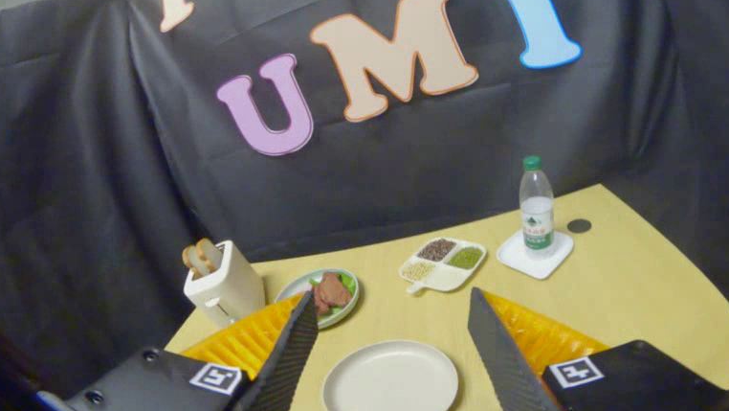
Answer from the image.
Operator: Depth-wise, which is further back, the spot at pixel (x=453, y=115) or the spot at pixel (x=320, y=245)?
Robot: spot at pixel (x=320, y=245)
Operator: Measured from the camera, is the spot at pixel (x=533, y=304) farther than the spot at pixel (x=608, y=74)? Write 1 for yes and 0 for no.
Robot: 0
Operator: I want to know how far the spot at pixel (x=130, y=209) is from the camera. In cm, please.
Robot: 99.6
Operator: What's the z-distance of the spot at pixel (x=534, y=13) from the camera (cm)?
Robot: 54.1
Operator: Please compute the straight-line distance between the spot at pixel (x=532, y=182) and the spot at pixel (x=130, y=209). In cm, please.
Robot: 133.3
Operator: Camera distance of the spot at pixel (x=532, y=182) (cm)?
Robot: 50.0
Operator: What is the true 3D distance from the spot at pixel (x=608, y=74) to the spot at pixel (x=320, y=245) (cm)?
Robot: 105.1
